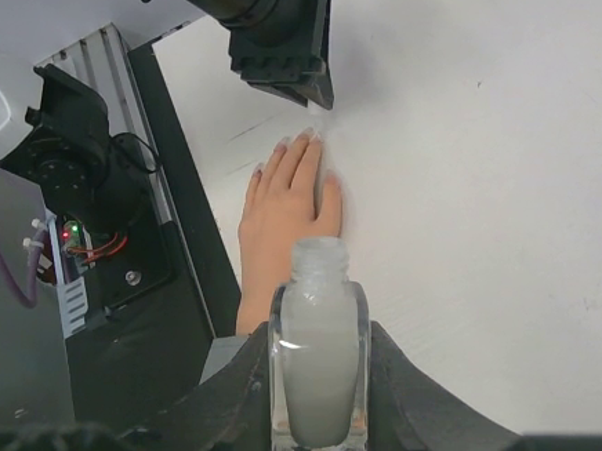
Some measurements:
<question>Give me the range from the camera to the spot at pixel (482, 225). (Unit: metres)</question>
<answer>0.420 metres</answer>
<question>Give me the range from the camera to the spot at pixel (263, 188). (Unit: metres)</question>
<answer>0.478 metres</answer>
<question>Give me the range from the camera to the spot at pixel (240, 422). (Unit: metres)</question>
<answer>0.081 metres</answer>
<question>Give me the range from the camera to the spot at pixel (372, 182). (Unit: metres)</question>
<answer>0.474 metres</answer>
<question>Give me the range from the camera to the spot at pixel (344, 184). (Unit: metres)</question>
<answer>0.483 metres</answer>
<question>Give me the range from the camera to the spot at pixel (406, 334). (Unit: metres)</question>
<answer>0.393 metres</answer>
